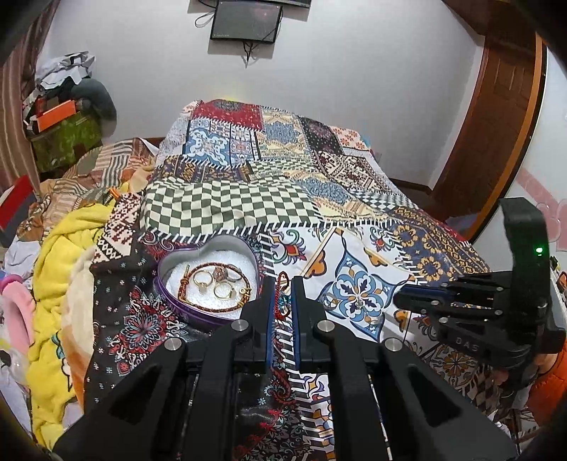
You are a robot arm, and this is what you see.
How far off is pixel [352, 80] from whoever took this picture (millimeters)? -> 1239 mm
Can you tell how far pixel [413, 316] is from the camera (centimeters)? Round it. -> 21 cm
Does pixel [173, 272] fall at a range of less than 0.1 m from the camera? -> no
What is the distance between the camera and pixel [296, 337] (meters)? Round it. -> 0.08 m
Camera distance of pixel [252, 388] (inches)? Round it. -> 6 in
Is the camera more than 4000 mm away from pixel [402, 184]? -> no
